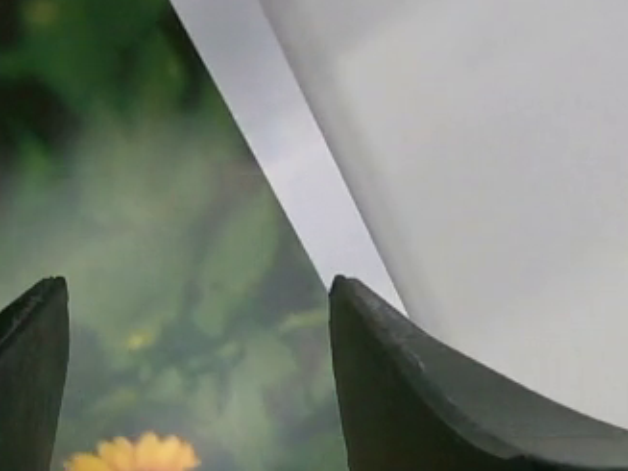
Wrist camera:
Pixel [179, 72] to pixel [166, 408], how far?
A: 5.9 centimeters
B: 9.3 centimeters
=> B: 9.3 centimeters
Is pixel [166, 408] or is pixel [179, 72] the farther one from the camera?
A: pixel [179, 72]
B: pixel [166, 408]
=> B: pixel [166, 408]
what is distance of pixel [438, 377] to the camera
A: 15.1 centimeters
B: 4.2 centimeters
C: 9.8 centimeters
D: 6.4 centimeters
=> C: 9.8 centimeters
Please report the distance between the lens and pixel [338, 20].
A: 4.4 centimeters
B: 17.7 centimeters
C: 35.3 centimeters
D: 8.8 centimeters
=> B: 17.7 centimeters
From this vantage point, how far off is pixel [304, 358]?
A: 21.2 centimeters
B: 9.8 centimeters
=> A: 21.2 centimeters
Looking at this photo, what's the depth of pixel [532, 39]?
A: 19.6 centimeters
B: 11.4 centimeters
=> A: 19.6 centimeters
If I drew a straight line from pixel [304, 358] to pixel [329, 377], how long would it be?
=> 1.1 centimeters
